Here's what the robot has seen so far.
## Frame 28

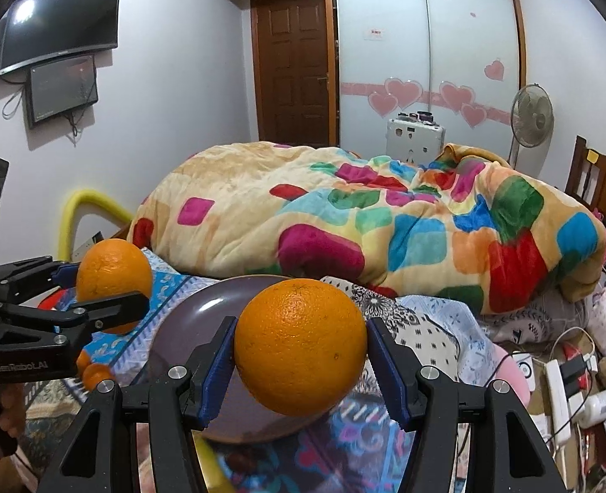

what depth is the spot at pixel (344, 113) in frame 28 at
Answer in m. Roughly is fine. approx. 1.78 metres
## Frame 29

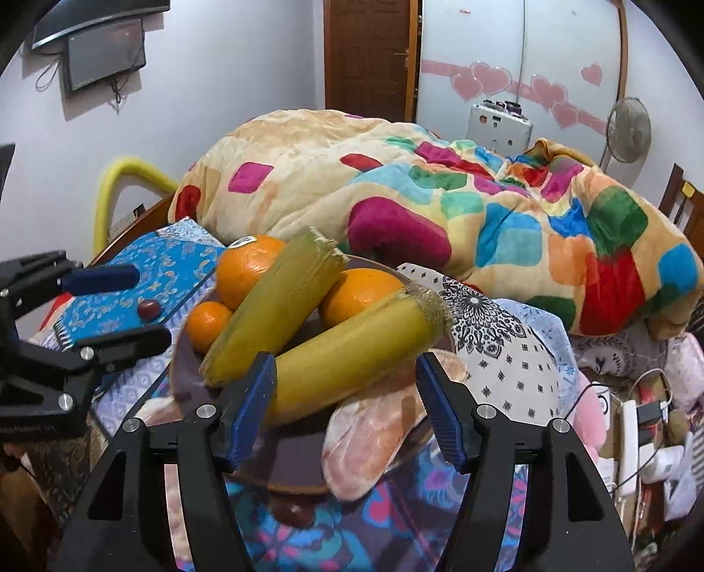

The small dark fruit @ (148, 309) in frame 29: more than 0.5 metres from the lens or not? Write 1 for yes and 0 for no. 0
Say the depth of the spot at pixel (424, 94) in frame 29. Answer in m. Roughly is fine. approx. 1.44 metres
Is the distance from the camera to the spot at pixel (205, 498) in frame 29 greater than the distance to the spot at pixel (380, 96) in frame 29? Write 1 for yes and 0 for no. 0
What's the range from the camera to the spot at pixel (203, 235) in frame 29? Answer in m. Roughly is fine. approx. 0.41 metres
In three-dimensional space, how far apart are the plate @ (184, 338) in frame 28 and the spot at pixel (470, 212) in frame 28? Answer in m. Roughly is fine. approx. 0.68 metres
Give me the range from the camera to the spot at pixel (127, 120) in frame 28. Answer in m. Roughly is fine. approx. 1.12 metres
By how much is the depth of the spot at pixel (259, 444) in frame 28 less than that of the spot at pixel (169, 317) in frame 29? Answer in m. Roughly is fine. 0.07 metres
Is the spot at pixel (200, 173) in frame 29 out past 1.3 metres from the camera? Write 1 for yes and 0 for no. 0
